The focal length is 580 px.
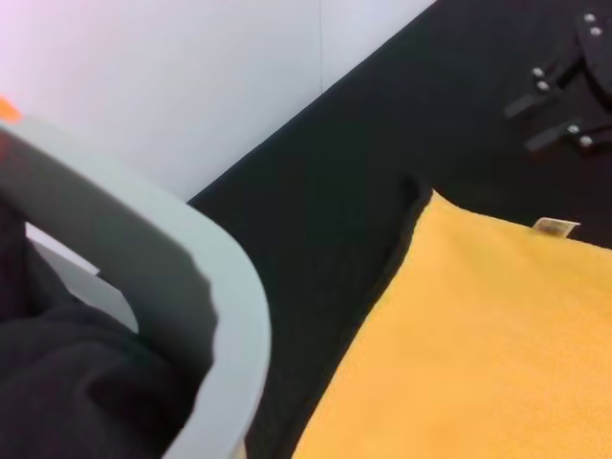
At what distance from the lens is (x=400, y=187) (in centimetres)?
43.7

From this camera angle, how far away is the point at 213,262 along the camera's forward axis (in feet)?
0.38

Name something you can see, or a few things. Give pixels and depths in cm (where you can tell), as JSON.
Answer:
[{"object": "towel", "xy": [478, 355]}, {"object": "pale wall", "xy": [192, 86], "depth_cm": 40.2}]

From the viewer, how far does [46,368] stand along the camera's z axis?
12.7cm

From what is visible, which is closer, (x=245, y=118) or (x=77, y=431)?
(x=77, y=431)

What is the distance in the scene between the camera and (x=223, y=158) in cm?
45.5

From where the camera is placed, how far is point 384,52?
0.59 m

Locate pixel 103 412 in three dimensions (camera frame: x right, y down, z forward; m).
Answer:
(-0.039, 0.036, 0.117)

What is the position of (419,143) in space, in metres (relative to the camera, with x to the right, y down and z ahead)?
(0.097, -0.072, 0.474)

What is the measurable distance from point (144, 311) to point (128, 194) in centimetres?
3.6

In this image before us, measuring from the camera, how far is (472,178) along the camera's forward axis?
43.9 centimetres

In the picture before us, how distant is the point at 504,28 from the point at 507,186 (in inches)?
10.52

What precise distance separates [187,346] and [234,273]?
0.04m

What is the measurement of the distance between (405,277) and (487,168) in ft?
0.40

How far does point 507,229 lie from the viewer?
1.340ft

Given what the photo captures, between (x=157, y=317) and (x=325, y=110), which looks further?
(x=325, y=110)

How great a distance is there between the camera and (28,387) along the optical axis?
12.4cm

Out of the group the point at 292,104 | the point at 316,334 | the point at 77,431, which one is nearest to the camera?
the point at 77,431
